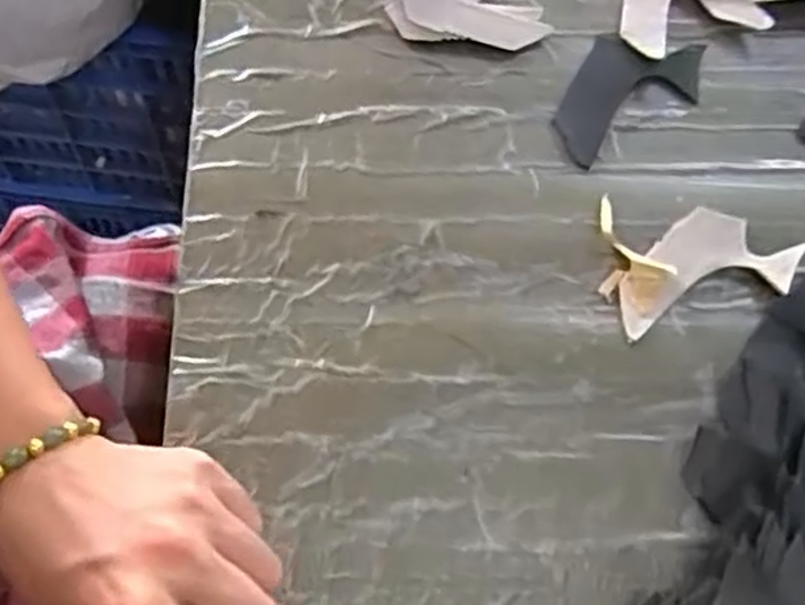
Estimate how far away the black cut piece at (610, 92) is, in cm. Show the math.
Opposite edges: (556, 132), (704, 43)
Actual span: about 9.8 cm
Span in the image = sqrt((704 - 556)^2 + (132 - 43)^2) = 173 px
Focal length: about 830 px
Distance from the camera = focal length * actual span / span in the image = 830 * 9.8 / 173 = 47.0 cm
